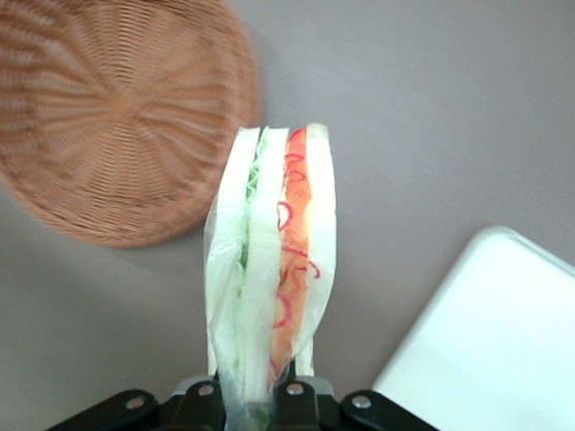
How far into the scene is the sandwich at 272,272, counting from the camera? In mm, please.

That's 141mm.

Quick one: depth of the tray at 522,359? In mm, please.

The depth is 454mm.

